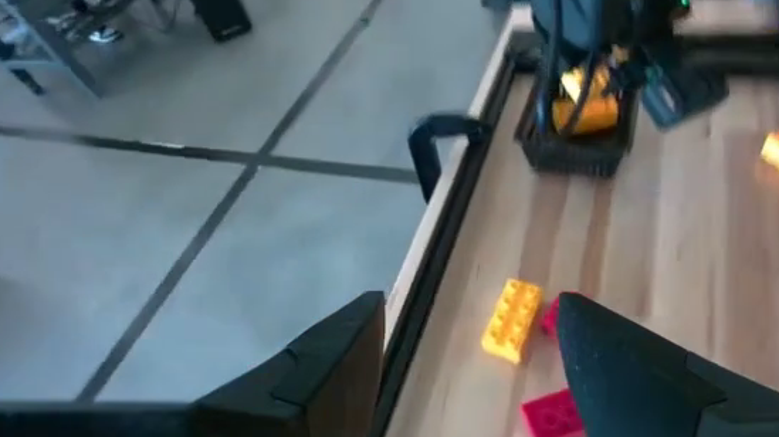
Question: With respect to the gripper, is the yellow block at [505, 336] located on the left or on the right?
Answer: For the yellow block at [505, 336], it's right.

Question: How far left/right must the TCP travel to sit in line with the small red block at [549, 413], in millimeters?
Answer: My estimate is 71 millimeters to the right.

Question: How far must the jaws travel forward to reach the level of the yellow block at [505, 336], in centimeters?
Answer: About 22.9 centimeters.

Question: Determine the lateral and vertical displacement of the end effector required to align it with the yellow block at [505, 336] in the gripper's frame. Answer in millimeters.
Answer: Shift 45 millimeters to the right and 151 millimeters down.

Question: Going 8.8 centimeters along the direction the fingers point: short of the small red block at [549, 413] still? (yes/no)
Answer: Yes

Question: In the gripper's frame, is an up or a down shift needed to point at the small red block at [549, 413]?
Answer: It's down in the gripper's frame.

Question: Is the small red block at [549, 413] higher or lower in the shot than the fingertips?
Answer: The small red block at [549, 413] is lower in the shot.

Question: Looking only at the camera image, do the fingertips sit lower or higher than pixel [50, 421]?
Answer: The fingertips are higher in the camera image.

